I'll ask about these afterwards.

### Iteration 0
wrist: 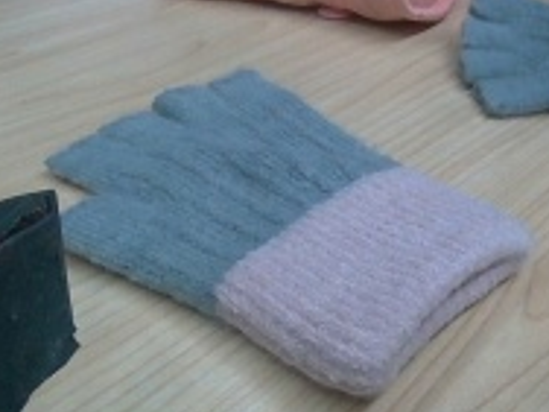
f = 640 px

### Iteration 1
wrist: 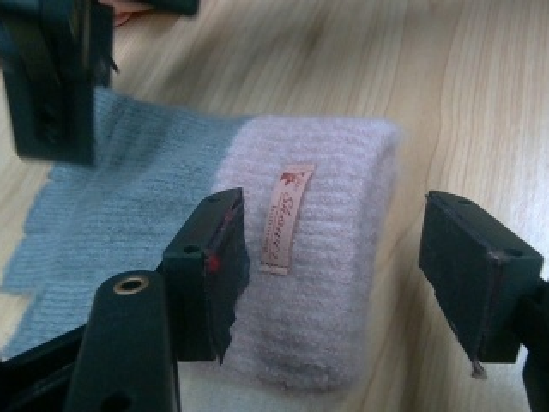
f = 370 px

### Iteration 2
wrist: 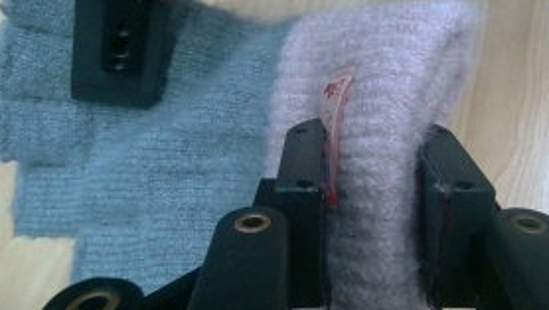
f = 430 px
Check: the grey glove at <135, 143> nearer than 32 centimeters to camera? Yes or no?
yes
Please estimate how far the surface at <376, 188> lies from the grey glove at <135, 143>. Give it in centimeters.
8.9 centimeters
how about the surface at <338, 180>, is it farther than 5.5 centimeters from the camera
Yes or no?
yes
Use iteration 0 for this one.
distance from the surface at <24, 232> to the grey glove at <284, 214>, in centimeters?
12.3 centimeters
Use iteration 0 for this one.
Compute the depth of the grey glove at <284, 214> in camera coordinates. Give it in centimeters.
19.9 centimeters
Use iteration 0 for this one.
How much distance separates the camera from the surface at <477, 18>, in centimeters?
32.1 centimeters
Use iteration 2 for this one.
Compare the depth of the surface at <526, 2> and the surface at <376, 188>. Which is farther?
the surface at <526, 2>
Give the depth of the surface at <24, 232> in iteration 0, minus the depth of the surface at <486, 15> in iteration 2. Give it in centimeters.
-12.4 centimeters
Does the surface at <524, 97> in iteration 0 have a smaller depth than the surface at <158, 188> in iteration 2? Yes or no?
no
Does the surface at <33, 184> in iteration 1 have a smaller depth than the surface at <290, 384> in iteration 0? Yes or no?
no
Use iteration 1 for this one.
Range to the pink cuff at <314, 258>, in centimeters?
10.8 centimeters
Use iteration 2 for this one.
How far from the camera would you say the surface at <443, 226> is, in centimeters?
7.2 centimeters
